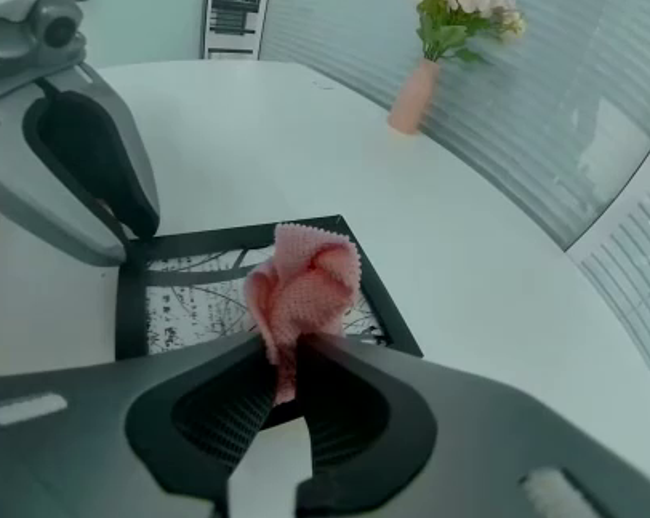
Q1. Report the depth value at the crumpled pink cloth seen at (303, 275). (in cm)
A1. 11.2

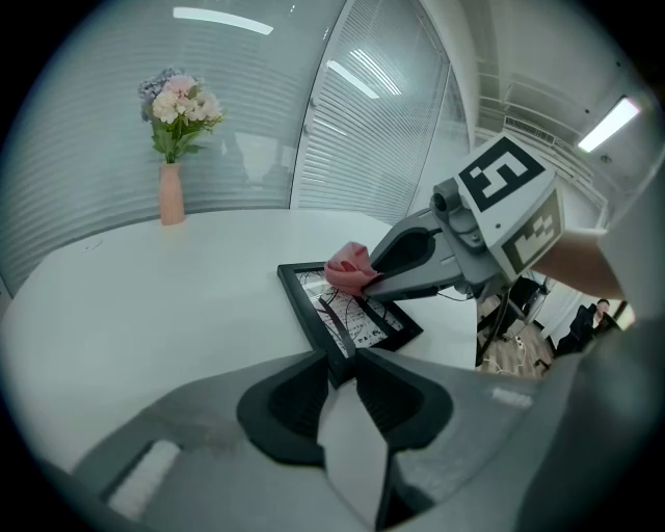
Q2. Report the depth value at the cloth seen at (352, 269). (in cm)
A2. 15.5

